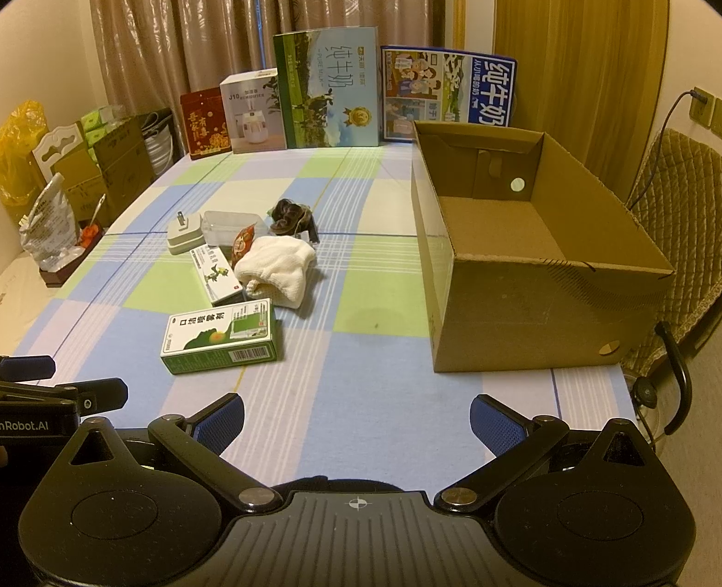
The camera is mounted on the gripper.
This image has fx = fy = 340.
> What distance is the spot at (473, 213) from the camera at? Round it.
Estimated at 51 cm.
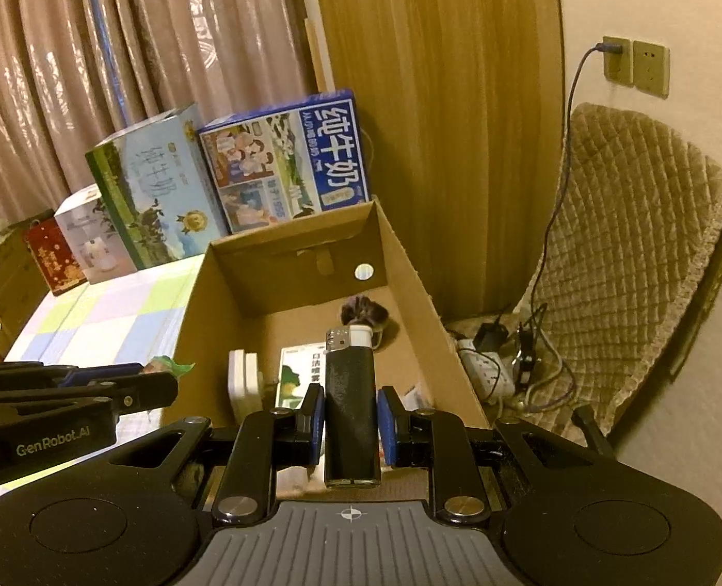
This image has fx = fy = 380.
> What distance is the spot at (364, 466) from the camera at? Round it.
Estimated at 11 cm.
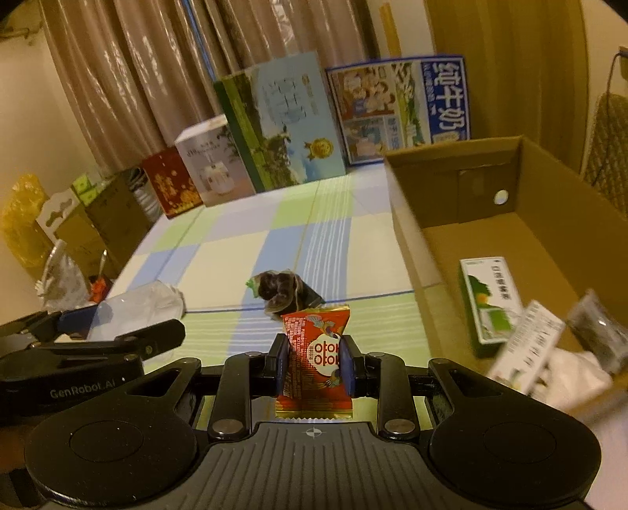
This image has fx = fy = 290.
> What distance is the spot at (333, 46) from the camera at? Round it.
Estimated at 112 cm.
